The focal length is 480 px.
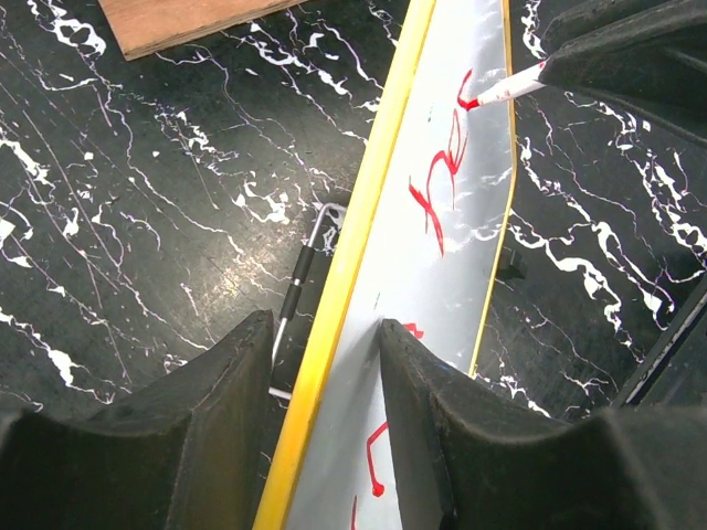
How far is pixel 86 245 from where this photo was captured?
1.119 feet

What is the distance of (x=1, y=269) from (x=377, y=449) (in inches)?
12.28

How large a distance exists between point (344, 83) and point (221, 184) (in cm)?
13.4

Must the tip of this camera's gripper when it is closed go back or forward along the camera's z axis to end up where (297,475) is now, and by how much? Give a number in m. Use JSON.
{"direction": "back", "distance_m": 0.041}

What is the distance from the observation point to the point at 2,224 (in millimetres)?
331

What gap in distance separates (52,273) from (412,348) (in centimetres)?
32.1

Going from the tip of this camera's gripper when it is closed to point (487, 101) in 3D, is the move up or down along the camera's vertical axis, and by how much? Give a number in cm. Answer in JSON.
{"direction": "up", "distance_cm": 8.9}

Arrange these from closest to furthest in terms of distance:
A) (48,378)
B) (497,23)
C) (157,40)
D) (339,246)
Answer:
(339,246), (497,23), (48,378), (157,40)

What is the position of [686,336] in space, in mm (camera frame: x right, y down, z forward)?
(299, 64, 437)

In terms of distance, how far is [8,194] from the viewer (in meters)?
0.334

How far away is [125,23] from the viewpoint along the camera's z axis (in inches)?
14.05

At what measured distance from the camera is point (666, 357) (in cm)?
43.1

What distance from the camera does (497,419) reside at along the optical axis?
73 millimetres

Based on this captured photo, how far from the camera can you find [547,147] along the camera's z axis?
43.2 cm

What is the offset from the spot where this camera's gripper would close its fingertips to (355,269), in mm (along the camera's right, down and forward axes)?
(9, -18, -30)

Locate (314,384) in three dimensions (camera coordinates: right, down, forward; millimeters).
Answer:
(-9, 28, 111)

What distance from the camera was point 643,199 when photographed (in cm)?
44.6

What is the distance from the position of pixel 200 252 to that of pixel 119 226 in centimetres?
6.2

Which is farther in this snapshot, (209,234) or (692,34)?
(209,234)

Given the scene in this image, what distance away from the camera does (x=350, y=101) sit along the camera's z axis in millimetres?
399

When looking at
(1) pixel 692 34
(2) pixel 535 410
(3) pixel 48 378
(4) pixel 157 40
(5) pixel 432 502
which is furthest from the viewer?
(2) pixel 535 410

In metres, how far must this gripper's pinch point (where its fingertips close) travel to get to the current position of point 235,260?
0.230

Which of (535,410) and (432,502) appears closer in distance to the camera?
(432,502)

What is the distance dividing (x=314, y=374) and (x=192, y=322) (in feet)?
0.863

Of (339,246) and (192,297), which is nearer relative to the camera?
(339,246)

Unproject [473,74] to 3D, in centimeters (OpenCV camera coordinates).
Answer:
(4.8, -7.6, 19.3)

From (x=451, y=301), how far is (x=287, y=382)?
17.9cm
